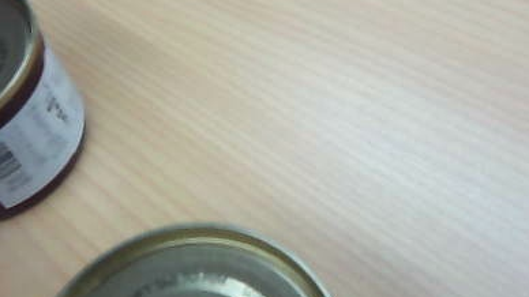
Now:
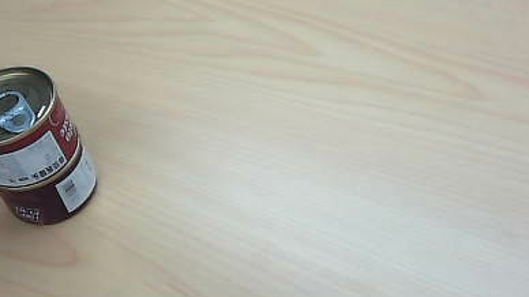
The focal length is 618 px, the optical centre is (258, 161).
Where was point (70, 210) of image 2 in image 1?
[9, 204]
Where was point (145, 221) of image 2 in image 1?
hidden
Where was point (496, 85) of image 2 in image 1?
out of view
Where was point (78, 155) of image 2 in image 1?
[25, 88]
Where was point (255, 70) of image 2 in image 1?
out of view
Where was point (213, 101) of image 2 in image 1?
out of view
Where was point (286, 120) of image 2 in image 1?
[520, 60]
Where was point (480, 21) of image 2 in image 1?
out of view
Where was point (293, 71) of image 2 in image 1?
out of view
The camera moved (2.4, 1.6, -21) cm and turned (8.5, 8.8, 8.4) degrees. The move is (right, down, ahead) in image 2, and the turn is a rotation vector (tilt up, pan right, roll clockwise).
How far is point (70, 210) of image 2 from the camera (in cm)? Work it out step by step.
Match in image 1: (9, 204)
Lens distortion: small
With the camera's turn undone = (9, 204) rotated by (-8.5, -8.8, -8.4) degrees = (-101, 353)
Disparity in x = -101 - 70 = -171 px
Pixels from centre = -101 - 258 = -359 px
Depth = (focal length * move right - pixels from centre * move ahead) / disparity = (618 * 2.4 - (-359) * (-21)) / (-171) = (1483.2 - 7539) / (-171) = -6055.8 / (-171) = 35.4 cm
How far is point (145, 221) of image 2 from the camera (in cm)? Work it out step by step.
Match in image 1: hidden, so can't triangulate
Depth: about 35.3 cm
